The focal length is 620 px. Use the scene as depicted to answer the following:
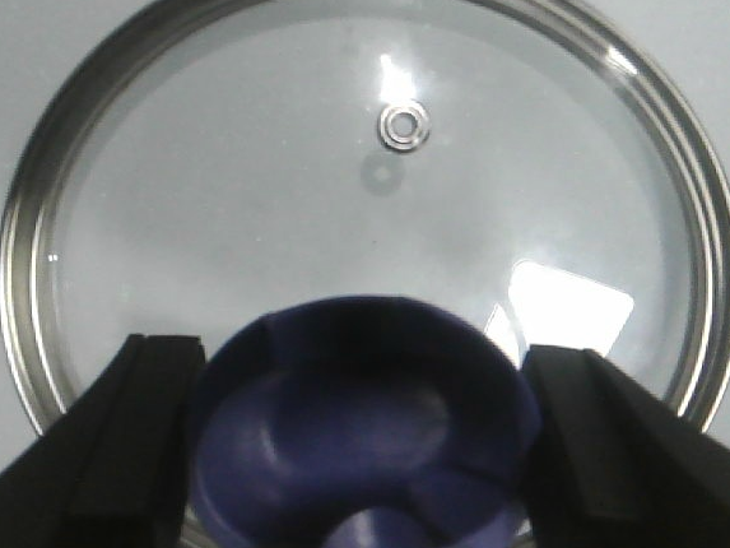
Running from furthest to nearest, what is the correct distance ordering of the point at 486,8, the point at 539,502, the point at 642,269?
1. the point at 642,269
2. the point at 486,8
3. the point at 539,502

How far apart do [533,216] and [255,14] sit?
3.12 inches

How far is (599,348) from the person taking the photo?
163 millimetres

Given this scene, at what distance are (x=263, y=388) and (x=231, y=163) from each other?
0.067 meters

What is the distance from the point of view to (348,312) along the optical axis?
9.6 centimetres

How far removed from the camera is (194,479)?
9.9 cm

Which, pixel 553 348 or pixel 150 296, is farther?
pixel 150 296

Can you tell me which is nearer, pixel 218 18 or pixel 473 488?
pixel 473 488

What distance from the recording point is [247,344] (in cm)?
9.7

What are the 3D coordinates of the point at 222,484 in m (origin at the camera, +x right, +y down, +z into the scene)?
(-0.022, 0.033, 0.100)

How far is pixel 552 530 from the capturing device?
0.089 metres

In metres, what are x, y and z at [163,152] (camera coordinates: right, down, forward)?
(-0.047, -0.029, 0.146)

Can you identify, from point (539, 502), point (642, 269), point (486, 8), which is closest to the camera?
point (539, 502)

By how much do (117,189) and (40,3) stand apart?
0.142 ft

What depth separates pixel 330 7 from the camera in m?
0.134

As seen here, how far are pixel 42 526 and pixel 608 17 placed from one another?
0.138m

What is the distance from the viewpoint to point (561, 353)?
10.8 cm

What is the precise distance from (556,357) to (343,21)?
0.084 metres

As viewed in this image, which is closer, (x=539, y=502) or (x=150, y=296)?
(x=539, y=502)

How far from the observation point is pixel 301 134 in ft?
0.473

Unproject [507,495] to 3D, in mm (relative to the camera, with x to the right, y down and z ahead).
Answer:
(22, 34, 98)

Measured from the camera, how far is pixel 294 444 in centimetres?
10.0
